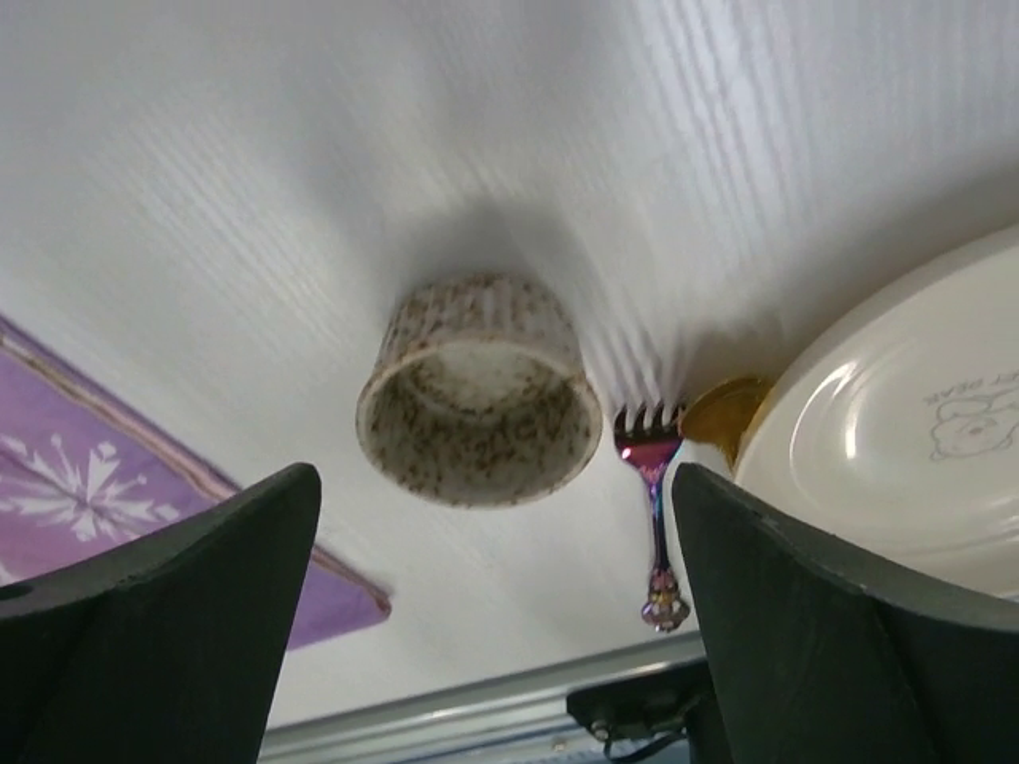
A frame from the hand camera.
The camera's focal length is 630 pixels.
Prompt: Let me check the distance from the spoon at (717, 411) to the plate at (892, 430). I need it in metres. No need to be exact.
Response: 0.08 metres

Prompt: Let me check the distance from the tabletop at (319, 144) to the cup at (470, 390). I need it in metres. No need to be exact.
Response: 0.09 metres

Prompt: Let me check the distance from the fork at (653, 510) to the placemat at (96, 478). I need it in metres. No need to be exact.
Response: 0.23 metres

